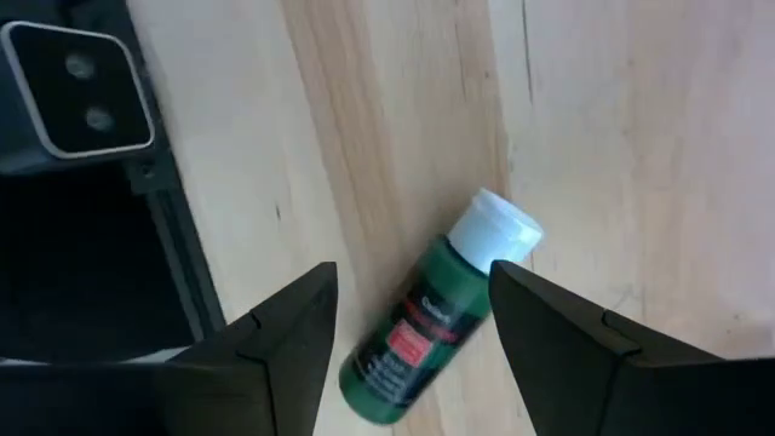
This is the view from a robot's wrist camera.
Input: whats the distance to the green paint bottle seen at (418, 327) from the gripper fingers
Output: roughly 1.5 inches
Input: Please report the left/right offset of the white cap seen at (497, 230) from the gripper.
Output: Approximately 1.0 inches right.
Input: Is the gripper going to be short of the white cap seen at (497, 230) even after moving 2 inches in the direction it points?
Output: no
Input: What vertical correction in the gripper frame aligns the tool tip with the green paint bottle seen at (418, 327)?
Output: Shift 1.2 inches down.
